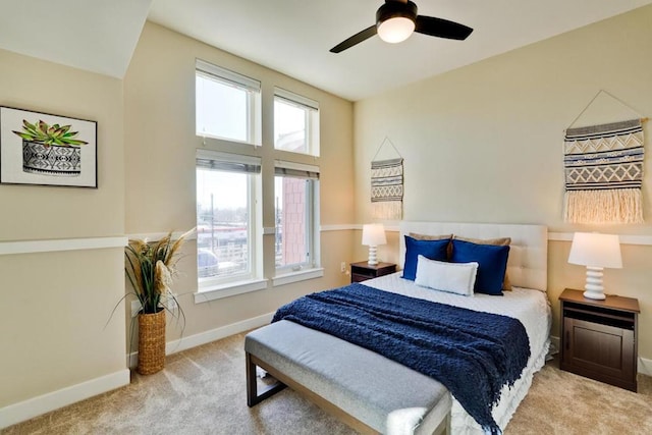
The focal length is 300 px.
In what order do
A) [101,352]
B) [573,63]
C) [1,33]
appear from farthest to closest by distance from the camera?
[573,63] > [101,352] > [1,33]

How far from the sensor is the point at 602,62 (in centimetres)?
260

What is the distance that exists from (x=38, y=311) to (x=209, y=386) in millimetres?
1234

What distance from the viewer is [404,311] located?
2.27m

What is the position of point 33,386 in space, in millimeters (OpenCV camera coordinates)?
(-1886, 1089, 1954)

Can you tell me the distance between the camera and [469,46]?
297 cm

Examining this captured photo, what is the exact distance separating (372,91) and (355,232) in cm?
201

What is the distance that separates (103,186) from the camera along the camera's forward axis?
223 cm

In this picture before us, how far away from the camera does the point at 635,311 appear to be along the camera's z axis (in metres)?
2.17

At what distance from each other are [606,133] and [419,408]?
110 inches

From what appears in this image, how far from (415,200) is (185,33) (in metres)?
3.02

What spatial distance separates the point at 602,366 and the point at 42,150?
4.28 m

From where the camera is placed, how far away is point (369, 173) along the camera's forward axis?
4.36 meters

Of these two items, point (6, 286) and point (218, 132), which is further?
point (218, 132)

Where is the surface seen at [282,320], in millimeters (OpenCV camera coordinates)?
(-326, 775, 2285)

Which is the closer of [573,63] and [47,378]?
[47,378]

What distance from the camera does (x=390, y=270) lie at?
3920 millimetres

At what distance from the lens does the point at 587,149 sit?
2.65 m

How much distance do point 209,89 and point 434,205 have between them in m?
2.83

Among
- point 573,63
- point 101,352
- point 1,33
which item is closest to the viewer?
point 1,33

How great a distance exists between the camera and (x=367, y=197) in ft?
14.5

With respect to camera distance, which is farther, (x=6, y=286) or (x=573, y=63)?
(x=573, y=63)

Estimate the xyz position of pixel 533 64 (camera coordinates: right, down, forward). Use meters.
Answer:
(2.02, -1.49, 2.95)
